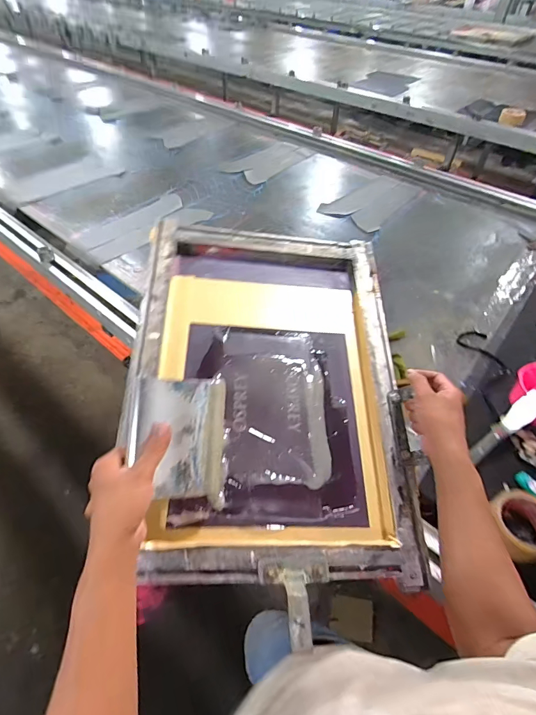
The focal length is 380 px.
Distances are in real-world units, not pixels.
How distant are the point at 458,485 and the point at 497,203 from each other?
1197 millimetres

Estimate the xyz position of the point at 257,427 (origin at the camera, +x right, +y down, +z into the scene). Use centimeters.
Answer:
(-1.5, 10.2, 55.0)

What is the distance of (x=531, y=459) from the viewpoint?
0.699 meters

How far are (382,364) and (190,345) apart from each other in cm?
30.9

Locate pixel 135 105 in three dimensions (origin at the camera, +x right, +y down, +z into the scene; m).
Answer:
(-0.771, -1.470, 2.207)

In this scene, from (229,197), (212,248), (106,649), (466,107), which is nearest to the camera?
(106,649)

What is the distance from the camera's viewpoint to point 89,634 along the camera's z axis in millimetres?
332

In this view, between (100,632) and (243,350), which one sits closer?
(100,632)

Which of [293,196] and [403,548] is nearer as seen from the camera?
[403,548]

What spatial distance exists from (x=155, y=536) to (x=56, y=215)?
126.0cm

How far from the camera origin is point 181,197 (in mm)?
1364

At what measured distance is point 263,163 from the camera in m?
1.525

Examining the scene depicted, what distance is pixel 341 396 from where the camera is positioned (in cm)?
59.6

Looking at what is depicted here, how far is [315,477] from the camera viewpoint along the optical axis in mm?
525

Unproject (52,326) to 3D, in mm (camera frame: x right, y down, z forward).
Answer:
(-1194, -172, 2091)

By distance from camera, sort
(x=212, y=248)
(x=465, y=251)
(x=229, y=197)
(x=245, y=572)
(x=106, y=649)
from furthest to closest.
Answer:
(x=229, y=197) > (x=465, y=251) > (x=212, y=248) > (x=245, y=572) > (x=106, y=649)

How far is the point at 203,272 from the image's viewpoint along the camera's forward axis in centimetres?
68.6

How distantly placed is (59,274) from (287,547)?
924 mm

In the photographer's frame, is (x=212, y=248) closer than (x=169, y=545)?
No

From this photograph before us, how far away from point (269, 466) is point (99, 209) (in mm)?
1176

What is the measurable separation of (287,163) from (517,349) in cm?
113.2

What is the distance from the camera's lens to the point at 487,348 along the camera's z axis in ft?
2.906

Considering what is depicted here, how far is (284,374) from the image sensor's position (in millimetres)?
599
